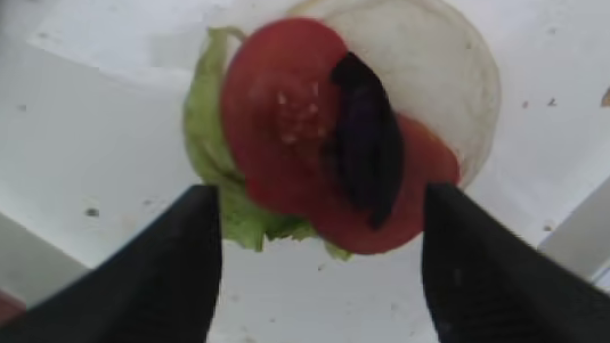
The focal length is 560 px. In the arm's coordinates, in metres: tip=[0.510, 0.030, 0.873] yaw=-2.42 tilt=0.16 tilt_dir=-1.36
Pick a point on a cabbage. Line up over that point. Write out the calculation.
Cabbage: at (364, 139)
Going straight down, the gripper lands at: (306, 139)
Error right in the image ≈ 0.017 m
Error up in the image ≈ 0.002 m
Image right, in the arm's axes = (cos(yaw), sin(yaw)) = (cos(-2.42), sin(-2.42)) = (-0.751, -0.661)
Image up, in the arm's axes = (-sin(yaw), cos(yaw)) = (0.661, -0.751)
Move = error right × image right + error up × image up = 0.017 × (-0.751, -0.661) + 0.002 × (0.661, -0.751) = (-0.011, -0.013) m
New position = tip + move = (0.510, 0.030) + (-0.011, -0.013) = (0.499, 0.017) m
Length of the move = √((-0.011)² + (-0.013)²) = 0.017 m
Already lined up (within 0.02 m)? 0.017 < 0.02, so yes
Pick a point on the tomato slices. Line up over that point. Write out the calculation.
Tomato slices: at (278, 116)
Going straight down, the gripper lands at: (306, 139)
Error right in the image ≈ -0.009 m
Error up in the image ≈ 0.008 m
Image right, in the arm's axes = (cos(yaw), sin(yaw)) = (cos(-2.42), sin(-2.42)) = (-0.751, -0.661)
Image up, in the arm's axes = (-sin(yaw), cos(yaw)) = (0.661, -0.751)
Move = error right × image right + error up × image up = -0.009 × (-0.751, -0.661) + 0.008 × (0.661, -0.751) = (0.012, 0.000) m
New position = tip + move = (0.510, 0.030) + (0.012, 0.000) = (0.522, 0.030) m
Length of the move = √(0.012² + 0.000²) = 0.012 m
Already lined up (within 0.02 m)? 0.012 < 0.02, so yes
